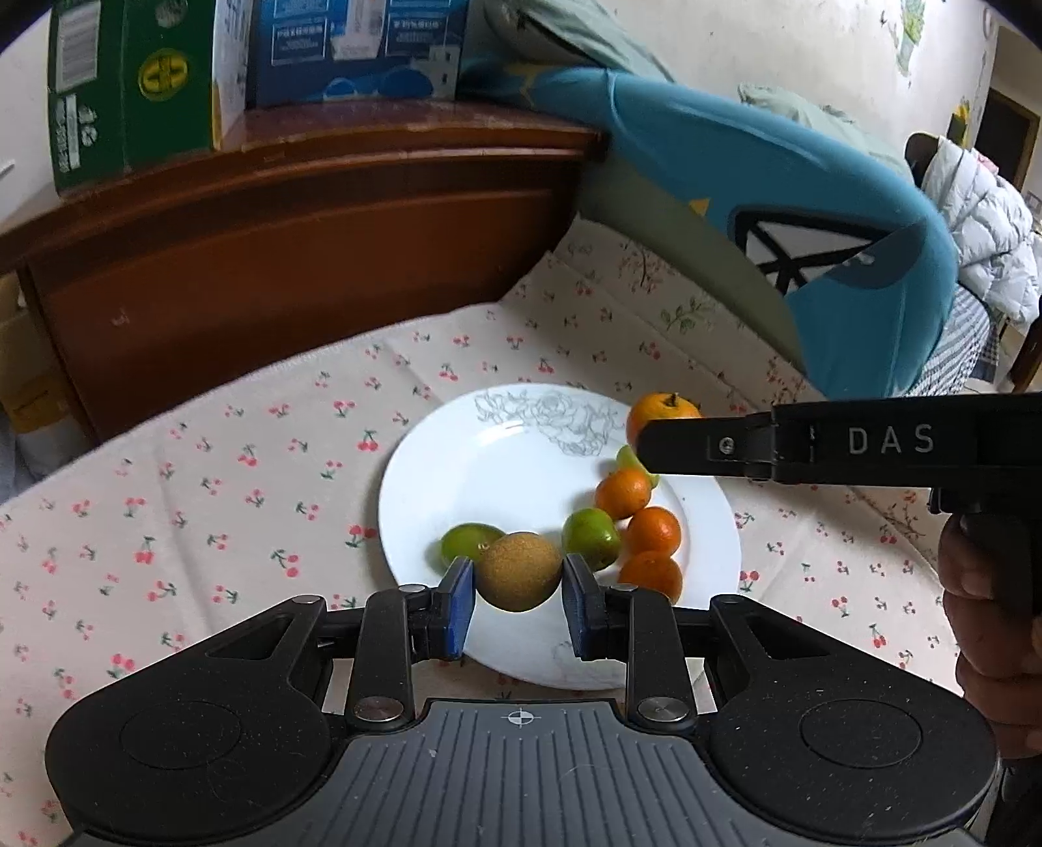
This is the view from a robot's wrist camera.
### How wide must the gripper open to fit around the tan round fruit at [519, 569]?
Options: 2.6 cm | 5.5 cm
2.6 cm

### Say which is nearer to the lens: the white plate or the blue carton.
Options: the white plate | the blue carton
the white plate

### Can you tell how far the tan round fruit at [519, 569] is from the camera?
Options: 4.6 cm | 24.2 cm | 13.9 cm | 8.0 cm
13.9 cm

